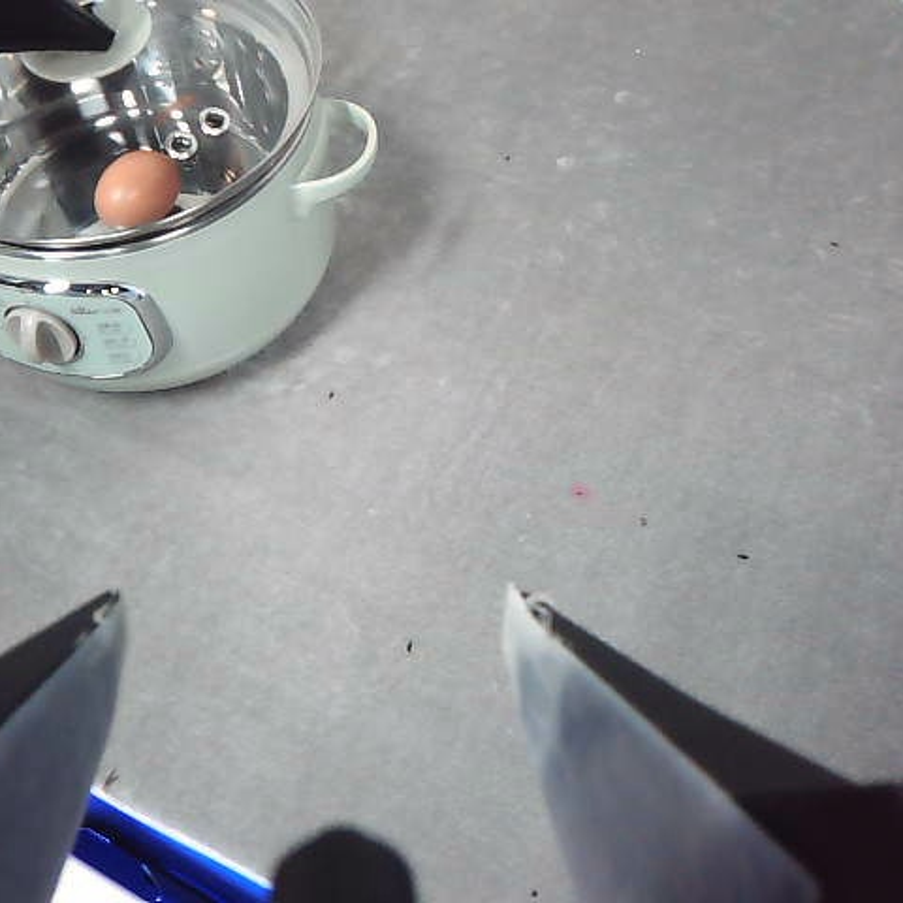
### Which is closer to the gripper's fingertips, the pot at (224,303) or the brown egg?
the pot

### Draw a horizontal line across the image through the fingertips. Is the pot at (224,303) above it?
yes

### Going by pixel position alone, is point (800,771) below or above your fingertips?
below

